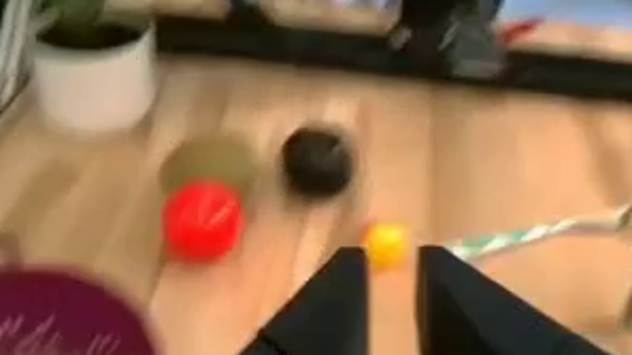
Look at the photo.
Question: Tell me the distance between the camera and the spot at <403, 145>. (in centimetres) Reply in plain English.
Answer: It's 60.0 cm away.

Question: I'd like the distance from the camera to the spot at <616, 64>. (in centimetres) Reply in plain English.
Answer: Its depth is about 70.8 cm.

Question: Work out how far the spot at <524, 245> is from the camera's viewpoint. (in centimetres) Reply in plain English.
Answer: 50.4 cm, roughly.

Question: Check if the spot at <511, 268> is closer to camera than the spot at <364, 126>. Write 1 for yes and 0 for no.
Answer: 1

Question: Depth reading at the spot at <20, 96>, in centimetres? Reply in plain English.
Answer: Roughly 62.2 cm.

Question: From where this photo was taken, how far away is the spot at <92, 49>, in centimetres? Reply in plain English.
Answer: The spot at <92, 49> sits about 57.0 cm away.

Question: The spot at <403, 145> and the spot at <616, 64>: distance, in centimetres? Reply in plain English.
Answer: Close to 27.5 cm.

